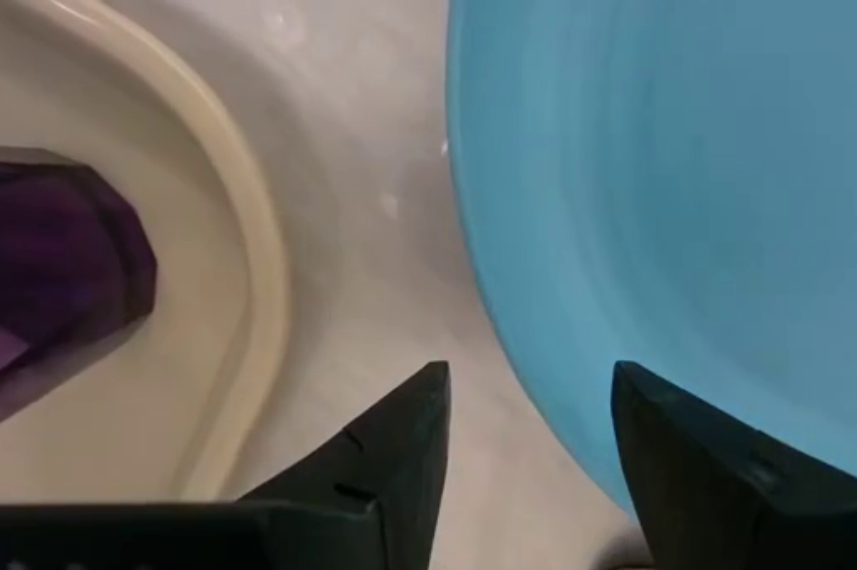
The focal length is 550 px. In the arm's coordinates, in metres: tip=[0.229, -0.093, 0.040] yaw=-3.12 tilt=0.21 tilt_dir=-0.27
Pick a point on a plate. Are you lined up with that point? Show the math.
Plate: pixel (742, 165)
Where the gripper would land: (564, 329)
Offset right in the picture ≈ 0.042 m
Offset up in the picture ≈ 0.043 m
Picture right, in the arm's axes = (cos(yaw), sin(yaw)) = (cos(-3.12), sin(-3.12)) = (-1.000, -0.022)
Picture up, in the arm's axes = (-sin(yaw), cos(yaw)) = (0.022, -1.000)
Move = offset right × picture right + offset up × picture up = 0.042 × (-1.000, -0.022) + 0.043 × (0.022, -1.000) = (-0.041, -0.044) m
Goal = tip + move = (0.229, -0.093) + (-0.041, -0.044) = (0.188, -0.137) m
Length of the move = √((-0.041)² + (-0.044)²) = 0.060 m
Lined up (within 0.02 m)? 0.060 ≥ 0.02, so no
